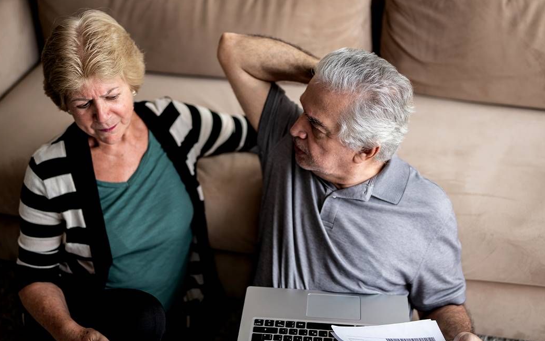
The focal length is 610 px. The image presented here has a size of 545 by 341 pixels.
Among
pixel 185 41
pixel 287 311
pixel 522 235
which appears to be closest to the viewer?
pixel 287 311

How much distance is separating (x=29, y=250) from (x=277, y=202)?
61 cm

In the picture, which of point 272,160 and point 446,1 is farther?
point 446,1

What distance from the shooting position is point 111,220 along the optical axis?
4.87 ft

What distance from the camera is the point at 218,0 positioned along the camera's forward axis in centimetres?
198

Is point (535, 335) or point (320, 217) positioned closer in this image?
point (320, 217)

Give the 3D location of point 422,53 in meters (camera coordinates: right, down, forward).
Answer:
(0.48, -0.37, 1.96)

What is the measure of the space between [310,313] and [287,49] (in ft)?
2.22

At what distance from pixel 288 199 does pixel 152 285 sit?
43cm

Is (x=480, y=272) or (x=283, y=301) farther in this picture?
(x=480, y=272)

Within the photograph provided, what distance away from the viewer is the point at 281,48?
62.8 inches

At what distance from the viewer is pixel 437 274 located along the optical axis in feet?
4.59

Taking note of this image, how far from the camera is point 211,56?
2.04 meters

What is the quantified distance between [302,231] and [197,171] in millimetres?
415

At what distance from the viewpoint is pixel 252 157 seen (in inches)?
69.1

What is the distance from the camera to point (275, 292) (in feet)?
4.59

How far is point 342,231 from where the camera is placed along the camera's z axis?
1413 mm

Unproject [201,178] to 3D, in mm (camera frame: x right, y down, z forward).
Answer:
(-198, 23, 1698)

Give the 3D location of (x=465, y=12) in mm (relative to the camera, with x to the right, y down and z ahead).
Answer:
(586, -479, 1872)

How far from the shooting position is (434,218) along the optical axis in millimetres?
1379

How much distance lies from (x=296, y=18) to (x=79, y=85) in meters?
0.84

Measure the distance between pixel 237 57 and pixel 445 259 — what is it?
0.71 meters

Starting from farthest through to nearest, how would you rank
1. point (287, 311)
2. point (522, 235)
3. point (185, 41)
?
point (185, 41) > point (522, 235) > point (287, 311)
